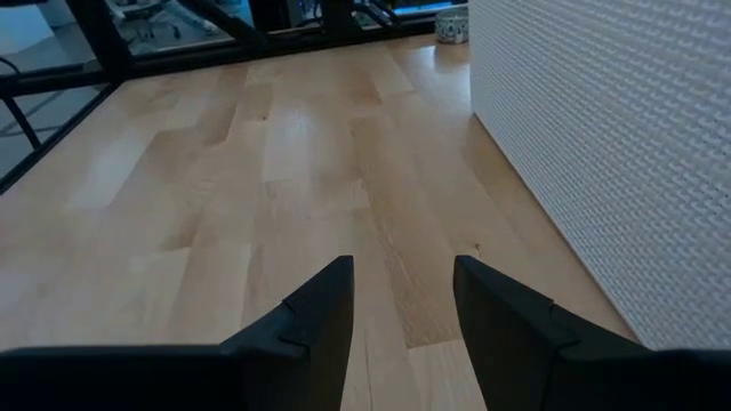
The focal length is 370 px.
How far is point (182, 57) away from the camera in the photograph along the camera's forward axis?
58.9 cm

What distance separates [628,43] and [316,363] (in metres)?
0.176

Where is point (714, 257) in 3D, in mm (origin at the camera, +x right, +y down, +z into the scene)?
(124, 18, 132)

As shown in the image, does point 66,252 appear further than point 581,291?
Yes

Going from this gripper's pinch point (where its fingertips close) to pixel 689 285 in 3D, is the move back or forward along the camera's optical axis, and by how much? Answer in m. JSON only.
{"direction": "forward", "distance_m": 0.036}

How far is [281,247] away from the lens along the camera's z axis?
0.258m

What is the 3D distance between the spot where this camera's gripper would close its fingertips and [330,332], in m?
0.043

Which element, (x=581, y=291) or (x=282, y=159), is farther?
(x=282, y=159)

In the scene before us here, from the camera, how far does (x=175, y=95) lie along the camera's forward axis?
52.4cm

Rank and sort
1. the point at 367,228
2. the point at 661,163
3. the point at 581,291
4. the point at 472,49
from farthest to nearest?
the point at 472,49, the point at 367,228, the point at 581,291, the point at 661,163

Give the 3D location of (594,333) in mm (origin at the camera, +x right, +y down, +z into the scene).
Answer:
(38, 22, 62)

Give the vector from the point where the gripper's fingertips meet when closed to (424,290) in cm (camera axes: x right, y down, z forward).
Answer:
(2.2, 3.0, 10.8)

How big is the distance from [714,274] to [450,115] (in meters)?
0.286

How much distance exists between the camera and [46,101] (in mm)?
556

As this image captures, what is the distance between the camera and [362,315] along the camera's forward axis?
0.682ft

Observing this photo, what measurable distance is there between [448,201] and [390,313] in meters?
0.107

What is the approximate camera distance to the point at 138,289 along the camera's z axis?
0.788 ft

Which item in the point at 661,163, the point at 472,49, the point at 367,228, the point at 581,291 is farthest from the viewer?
the point at 472,49

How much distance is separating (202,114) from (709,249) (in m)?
0.481

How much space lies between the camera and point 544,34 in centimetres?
21.7

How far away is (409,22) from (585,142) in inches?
20.17

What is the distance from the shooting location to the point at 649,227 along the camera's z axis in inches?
6.32

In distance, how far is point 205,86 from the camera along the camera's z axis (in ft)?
1.778

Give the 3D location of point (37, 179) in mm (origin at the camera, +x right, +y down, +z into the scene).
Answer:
(-335, -28, 370)

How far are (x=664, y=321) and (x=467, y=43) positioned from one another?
1.676 ft

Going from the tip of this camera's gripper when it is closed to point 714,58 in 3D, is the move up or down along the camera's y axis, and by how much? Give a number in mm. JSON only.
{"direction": "up", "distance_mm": 66}

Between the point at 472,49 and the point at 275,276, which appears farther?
the point at 472,49
